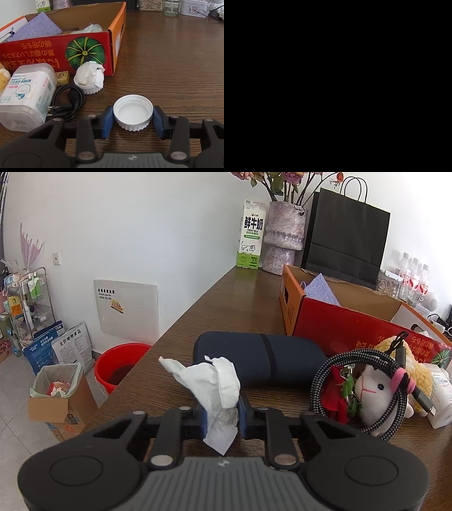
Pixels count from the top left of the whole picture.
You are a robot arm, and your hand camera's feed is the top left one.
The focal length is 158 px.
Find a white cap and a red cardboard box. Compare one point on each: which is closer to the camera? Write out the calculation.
White cap: pixel (133, 112), depth ≈ 14.8 cm
Red cardboard box: pixel (49, 51), depth ≈ 20.9 cm
Depths: 14.8 < 20.9
Closer: white cap
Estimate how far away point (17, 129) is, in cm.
14.4
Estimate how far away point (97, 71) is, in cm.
20.3
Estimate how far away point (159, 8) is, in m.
0.579
